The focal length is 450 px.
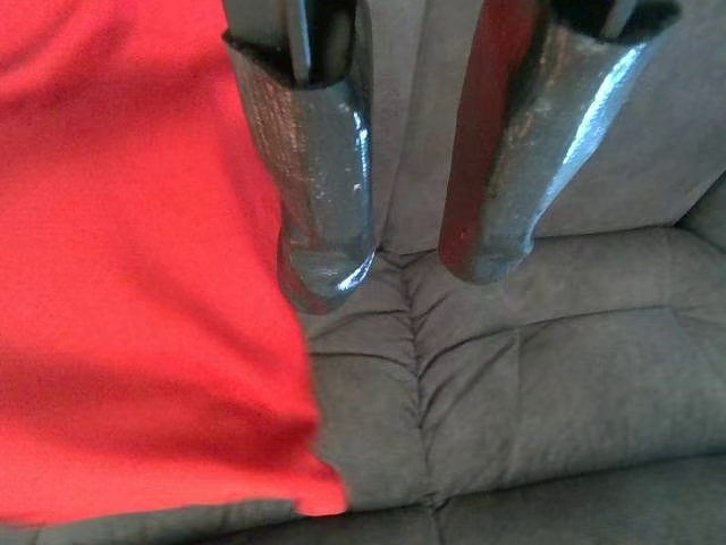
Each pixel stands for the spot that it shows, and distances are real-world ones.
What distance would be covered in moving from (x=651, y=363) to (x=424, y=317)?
0.307 m

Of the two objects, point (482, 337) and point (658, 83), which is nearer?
point (658, 83)

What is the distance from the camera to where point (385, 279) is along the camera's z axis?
2.065ft

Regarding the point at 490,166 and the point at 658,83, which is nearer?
the point at 490,166

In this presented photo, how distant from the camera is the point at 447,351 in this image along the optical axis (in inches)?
23.63

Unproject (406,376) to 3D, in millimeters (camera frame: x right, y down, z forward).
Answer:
(52, 131, 586)

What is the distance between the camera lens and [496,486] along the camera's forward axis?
1.797 ft

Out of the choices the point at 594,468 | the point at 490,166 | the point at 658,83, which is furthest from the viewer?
the point at 594,468

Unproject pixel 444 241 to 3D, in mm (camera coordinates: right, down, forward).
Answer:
(17, -8, 97)

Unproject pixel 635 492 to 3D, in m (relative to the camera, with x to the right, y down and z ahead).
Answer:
(0.324, 0.259, 0.532)

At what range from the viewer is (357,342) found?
0.584 meters

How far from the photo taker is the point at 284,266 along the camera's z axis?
0.085 metres

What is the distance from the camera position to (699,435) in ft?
1.887

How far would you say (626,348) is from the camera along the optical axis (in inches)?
23.47

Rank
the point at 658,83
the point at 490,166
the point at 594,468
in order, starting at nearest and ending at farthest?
1. the point at 490,166
2. the point at 658,83
3. the point at 594,468

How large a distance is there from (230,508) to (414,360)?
28.0 cm

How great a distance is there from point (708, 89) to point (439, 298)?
0.387 meters

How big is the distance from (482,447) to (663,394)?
0.252 meters

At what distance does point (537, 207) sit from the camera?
0.068 metres

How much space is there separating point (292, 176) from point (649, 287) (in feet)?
2.311

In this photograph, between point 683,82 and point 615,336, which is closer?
point 683,82

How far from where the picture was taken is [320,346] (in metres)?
0.571

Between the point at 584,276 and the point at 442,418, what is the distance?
0.283m
